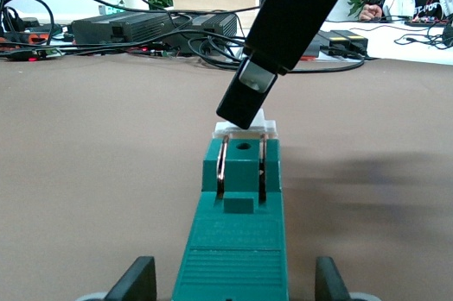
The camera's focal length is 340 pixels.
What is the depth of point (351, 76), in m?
0.50
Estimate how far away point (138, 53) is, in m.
0.62
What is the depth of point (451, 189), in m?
0.24
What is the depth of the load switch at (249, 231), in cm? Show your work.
Actual span ≈ 4.3 cm
Edges: (190, 231), (284, 231)
Span in pixels = 284 − 190 = 94 px
Depth = focal length × actual span ÷ span in pixels = 340 × 4.3 ÷ 94 = 15.6 cm
